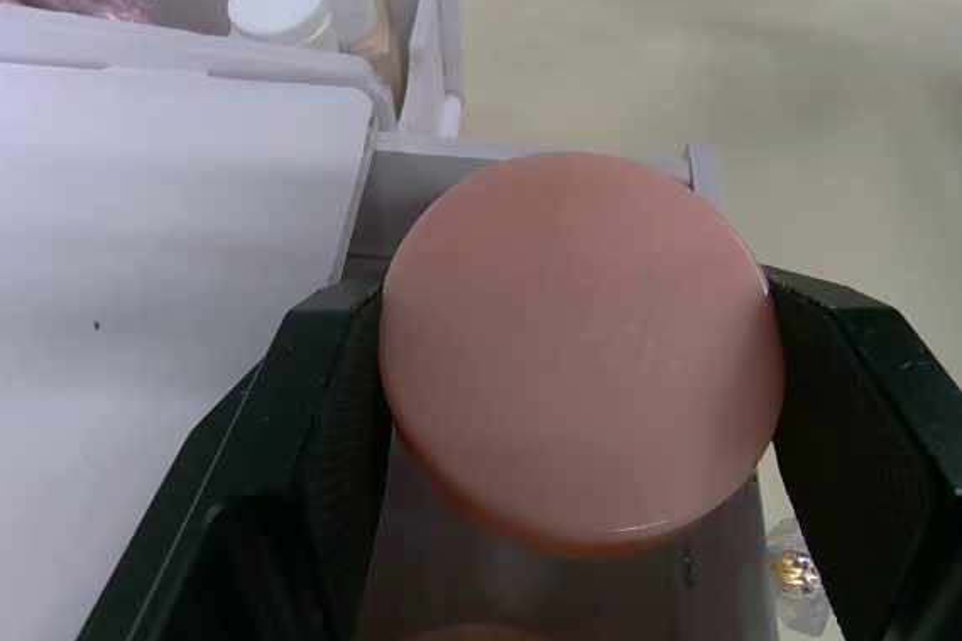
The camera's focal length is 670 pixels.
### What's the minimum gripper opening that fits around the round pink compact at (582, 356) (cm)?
5.3 cm

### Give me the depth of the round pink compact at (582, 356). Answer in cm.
8.6 cm

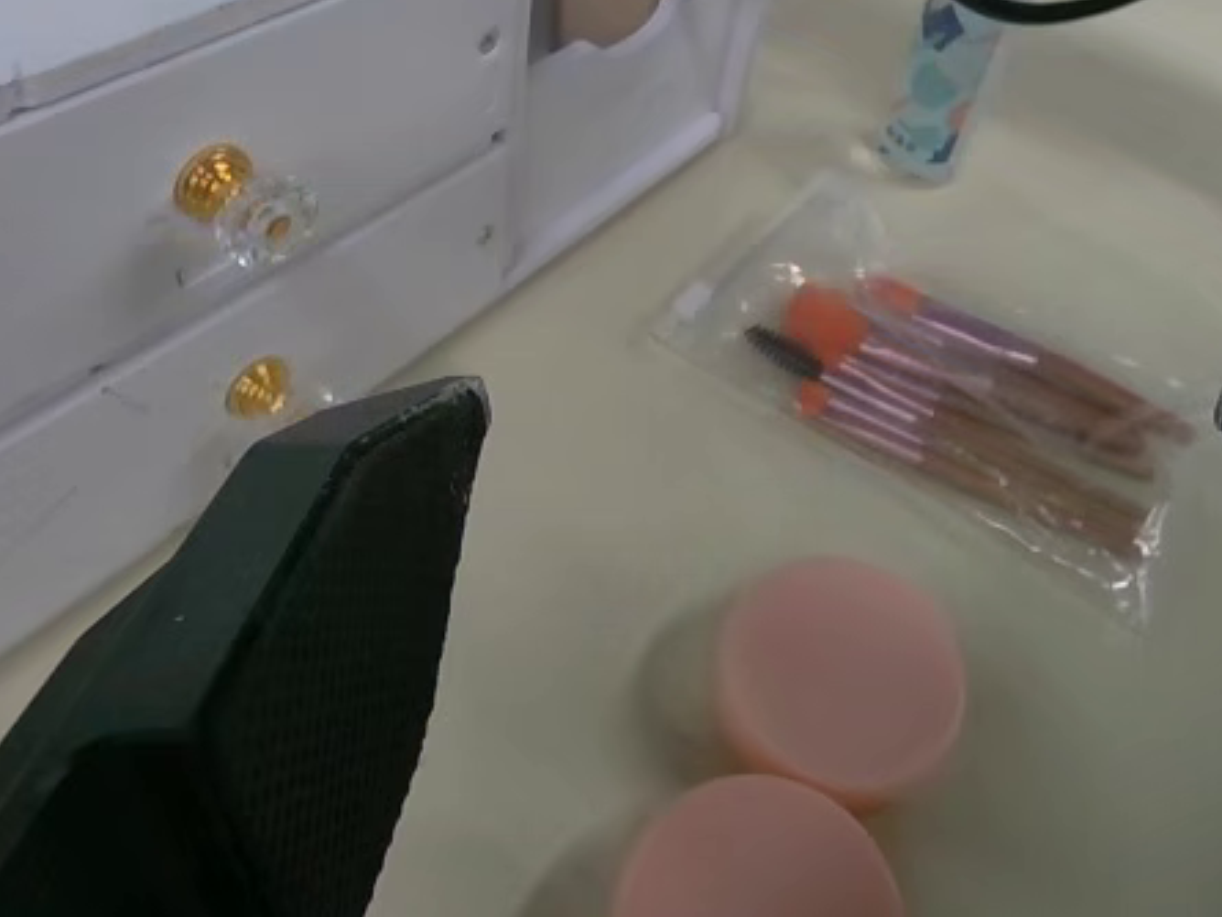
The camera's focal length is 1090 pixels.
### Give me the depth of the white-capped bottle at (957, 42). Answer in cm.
34.2 cm

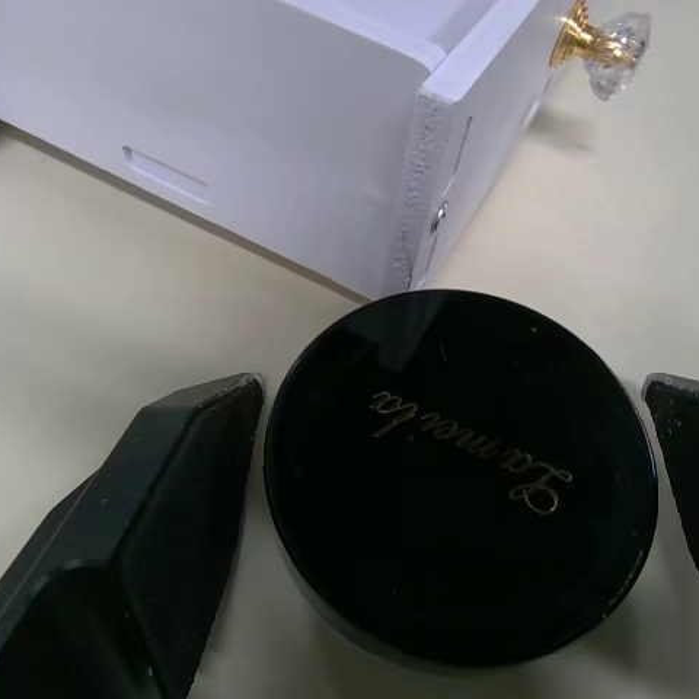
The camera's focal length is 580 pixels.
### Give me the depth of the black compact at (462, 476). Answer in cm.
7.4 cm

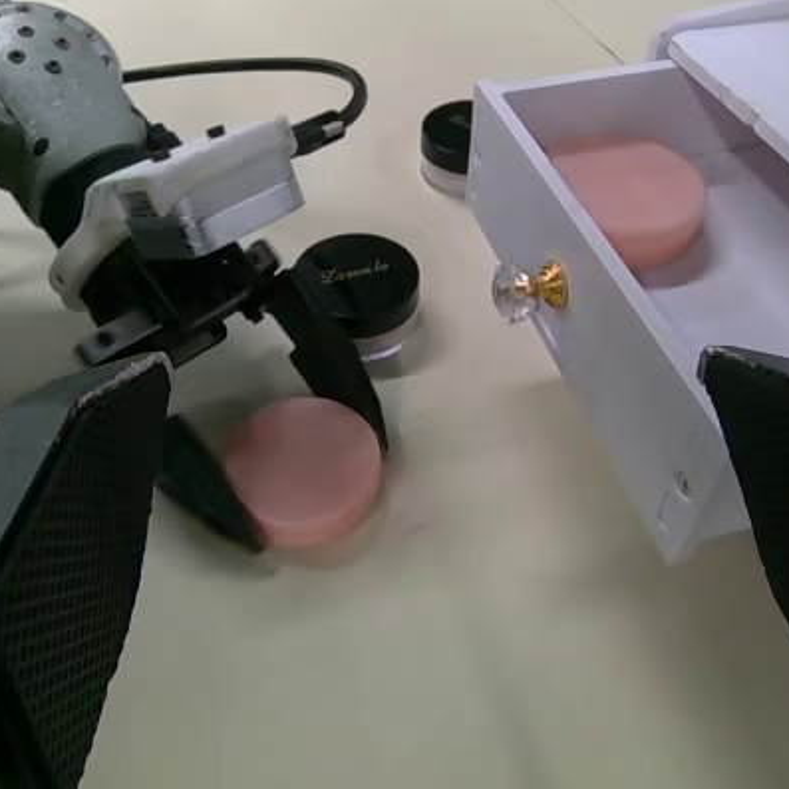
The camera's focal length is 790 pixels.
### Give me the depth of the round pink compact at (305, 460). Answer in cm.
26.9 cm

